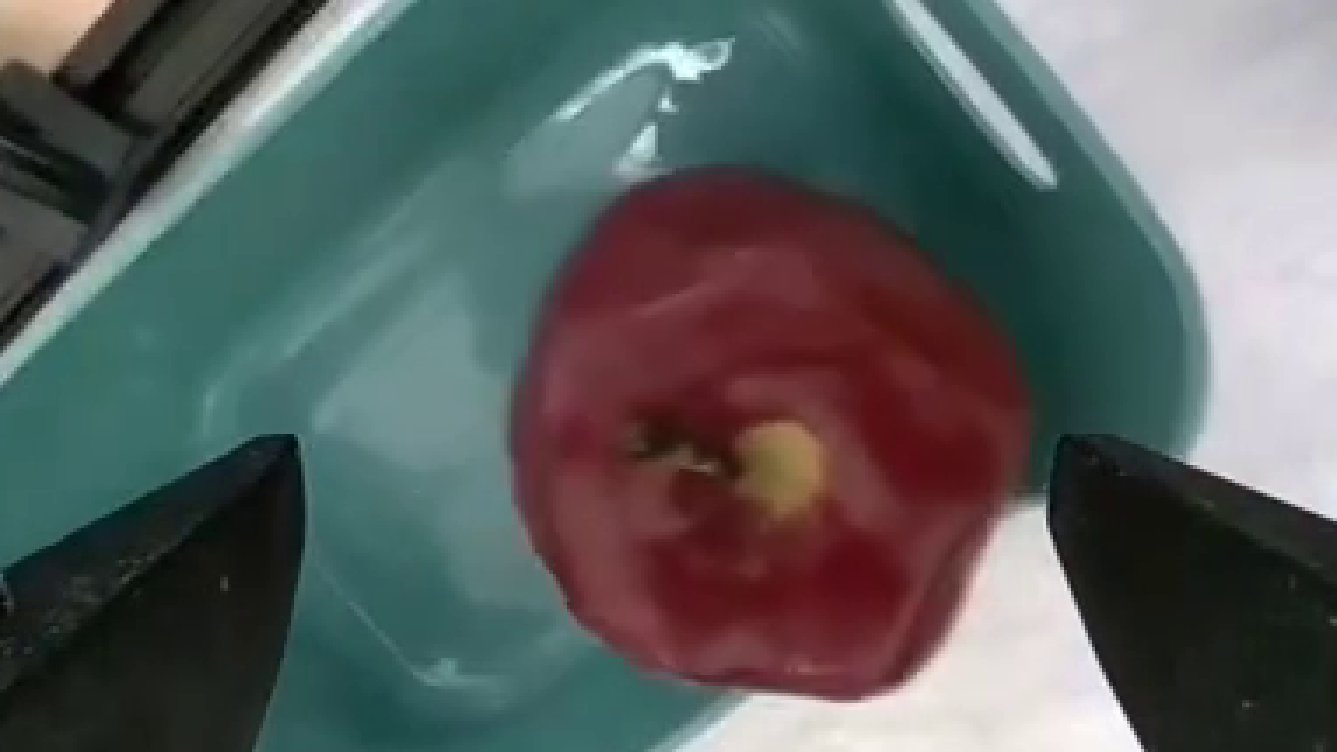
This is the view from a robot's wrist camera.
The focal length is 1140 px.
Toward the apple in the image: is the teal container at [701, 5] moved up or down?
down
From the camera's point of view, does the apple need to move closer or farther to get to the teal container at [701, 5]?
farther
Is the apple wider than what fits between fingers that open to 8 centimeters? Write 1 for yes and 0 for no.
0
